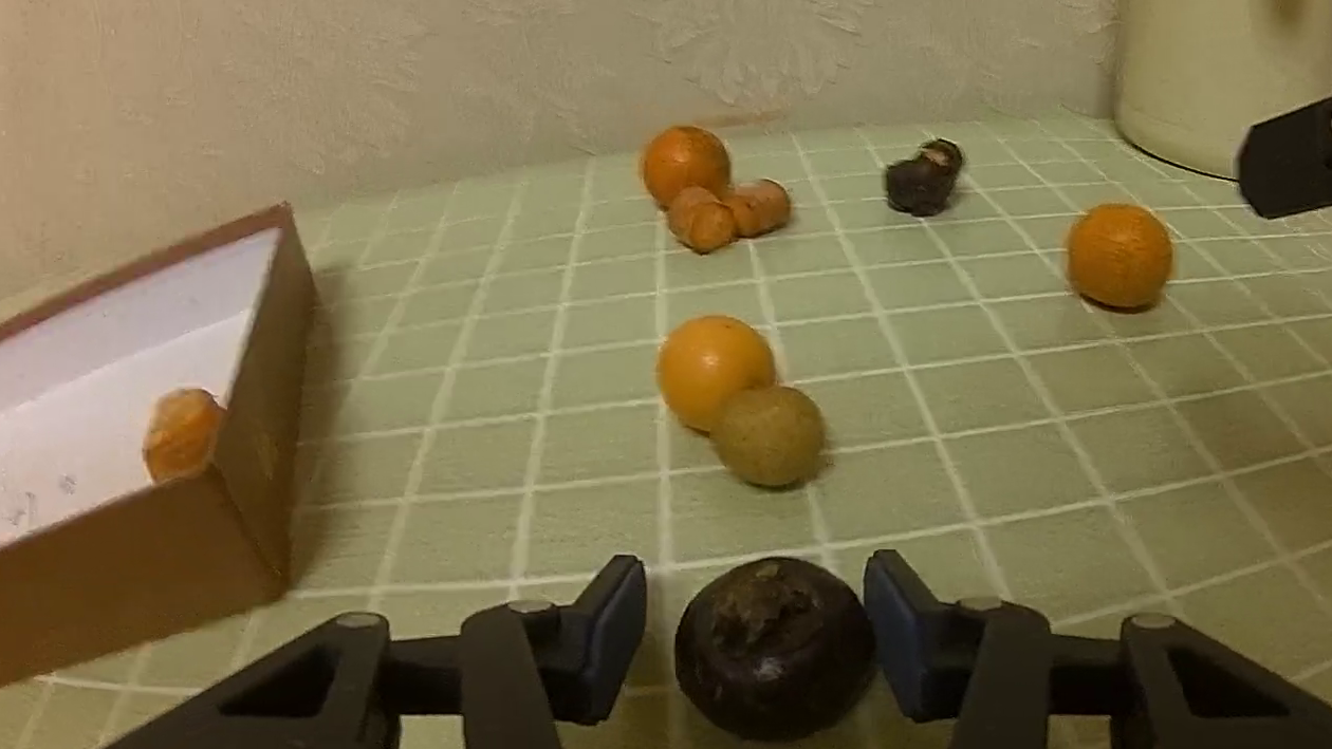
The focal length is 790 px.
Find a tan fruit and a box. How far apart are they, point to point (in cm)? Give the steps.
Tan fruit: at (768, 435), depth ≈ 19.2 cm
Box: at (247, 410), depth ≈ 18.8 cm
Difference in the image plane ≈ 14.6 cm
Depth difference = 19.2 - 18.8 = 0.4 cm
Total distance = sqrt(difference in the image plane^2 + depth difference^2) = sqrt(14.6^2 + 0.4^2) = 14.6 cm
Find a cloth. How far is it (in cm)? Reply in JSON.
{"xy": [1094, 472], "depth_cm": 19.8}
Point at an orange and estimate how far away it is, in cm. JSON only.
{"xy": [714, 372], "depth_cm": 20.8}
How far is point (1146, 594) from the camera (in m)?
0.163
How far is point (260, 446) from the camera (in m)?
0.191
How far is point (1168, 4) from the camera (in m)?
0.343
